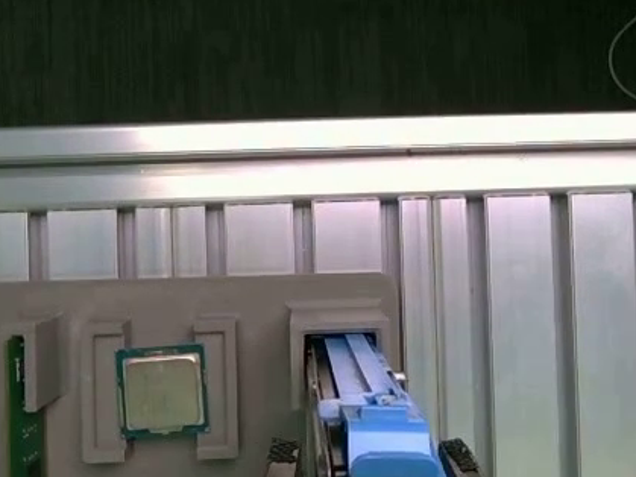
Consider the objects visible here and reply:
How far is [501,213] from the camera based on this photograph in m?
0.274

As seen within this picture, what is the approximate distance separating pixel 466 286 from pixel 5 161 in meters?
0.215

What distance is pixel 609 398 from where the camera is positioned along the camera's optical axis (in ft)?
0.905

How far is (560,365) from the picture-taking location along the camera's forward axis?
276 mm

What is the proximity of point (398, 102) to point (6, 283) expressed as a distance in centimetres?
88.0

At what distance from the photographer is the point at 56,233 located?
0.269m

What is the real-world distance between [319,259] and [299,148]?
0.166ft

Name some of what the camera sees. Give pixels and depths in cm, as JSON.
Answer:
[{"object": "disk", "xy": [371, 420], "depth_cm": 12.6}]

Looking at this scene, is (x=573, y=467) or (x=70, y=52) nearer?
(x=573, y=467)

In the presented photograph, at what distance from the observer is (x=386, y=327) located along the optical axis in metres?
0.233

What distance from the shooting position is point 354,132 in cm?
27.0

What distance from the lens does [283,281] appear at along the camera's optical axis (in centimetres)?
26.5

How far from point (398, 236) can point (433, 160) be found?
1.51 inches

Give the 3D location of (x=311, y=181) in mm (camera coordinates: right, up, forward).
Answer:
(-3, 26, 272)

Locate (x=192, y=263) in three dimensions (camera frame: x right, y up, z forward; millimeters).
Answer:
(-56, -11, 270)

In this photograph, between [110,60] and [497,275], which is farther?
[110,60]

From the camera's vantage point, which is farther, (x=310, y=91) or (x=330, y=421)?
(x=310, y=91)

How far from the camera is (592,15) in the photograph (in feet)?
3.519
